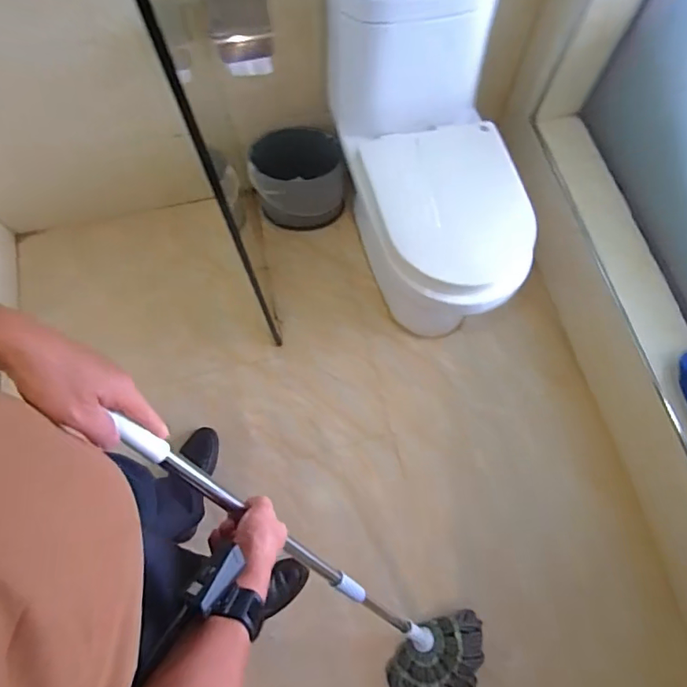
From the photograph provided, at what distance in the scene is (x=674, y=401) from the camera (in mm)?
1204

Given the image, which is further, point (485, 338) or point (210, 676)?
point (485, 338)

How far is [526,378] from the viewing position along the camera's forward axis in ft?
4.80

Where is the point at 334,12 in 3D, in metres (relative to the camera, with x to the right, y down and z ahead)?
(-0.019, -0.728, 1.074)

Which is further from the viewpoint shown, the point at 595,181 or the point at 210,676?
the point at 595,181

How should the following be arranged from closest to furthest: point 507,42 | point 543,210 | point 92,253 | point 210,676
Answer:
point 210,676 → point 507,42 → point 543,210 → point 92,253

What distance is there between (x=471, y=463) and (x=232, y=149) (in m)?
1.20

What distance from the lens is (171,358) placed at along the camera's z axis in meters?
1.50

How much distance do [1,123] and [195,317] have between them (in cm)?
71.3

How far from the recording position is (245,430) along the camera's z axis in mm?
1461

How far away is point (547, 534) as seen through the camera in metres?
1.39

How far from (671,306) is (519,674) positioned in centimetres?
107.4

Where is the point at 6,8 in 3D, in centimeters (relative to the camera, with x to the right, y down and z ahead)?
(-73.5, -73.5, 111.4)

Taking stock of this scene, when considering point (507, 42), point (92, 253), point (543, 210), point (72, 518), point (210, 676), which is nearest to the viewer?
point (72, 518)

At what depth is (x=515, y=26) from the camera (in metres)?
1.24

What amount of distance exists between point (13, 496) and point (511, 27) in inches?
57.72

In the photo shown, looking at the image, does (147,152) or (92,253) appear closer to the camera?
(147,152)

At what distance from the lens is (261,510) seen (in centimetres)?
60.9

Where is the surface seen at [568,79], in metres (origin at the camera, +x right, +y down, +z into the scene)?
(0.615, -0.720, 1.295)

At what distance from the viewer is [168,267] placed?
161.8 cm

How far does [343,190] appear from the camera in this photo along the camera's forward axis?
1.52m

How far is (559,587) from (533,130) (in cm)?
132.1

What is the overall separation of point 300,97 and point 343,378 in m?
0.81
